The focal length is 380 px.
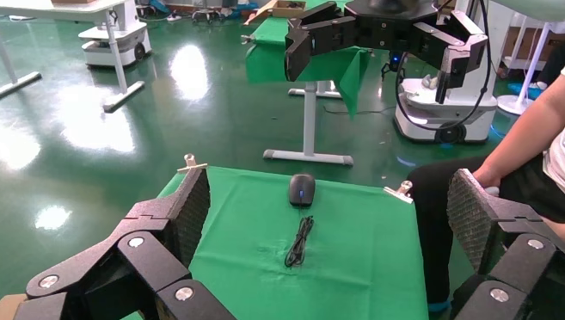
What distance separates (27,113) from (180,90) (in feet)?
3.695

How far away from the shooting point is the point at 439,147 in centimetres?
252.4

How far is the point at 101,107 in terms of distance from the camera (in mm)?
3020

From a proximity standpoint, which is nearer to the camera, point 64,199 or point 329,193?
point 329,193

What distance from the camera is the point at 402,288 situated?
67.0cm

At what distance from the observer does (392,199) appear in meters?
0.884

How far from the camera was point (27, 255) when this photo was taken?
1.794m

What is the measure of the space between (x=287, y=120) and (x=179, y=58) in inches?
67.49

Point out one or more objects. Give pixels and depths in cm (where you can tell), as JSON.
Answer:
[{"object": "black mouse", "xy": [301, 189], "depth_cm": 85.6}, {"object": "thin black cable", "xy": [297, 241]}]

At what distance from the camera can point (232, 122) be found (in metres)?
2.863

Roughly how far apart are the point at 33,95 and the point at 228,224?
3122 mm

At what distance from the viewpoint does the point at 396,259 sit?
0.729 metres

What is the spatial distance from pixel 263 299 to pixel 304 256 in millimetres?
123

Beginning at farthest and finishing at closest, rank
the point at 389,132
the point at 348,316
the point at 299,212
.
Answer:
1. the point at 389,132
2. the point at 299,212
3. the point at 348,316

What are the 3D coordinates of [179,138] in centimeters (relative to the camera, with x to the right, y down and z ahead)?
(-71.9, -15.4, 267.4)

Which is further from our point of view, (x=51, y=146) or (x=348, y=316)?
(x=51, y=146)

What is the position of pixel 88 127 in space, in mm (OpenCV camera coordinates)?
(-1389, -232, 2765)

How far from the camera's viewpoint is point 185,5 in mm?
5316
